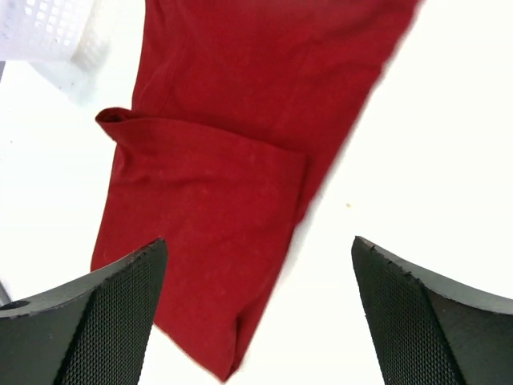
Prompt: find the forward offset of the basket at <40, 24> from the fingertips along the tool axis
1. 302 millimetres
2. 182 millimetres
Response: 1

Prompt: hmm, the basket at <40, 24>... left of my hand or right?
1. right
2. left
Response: 2

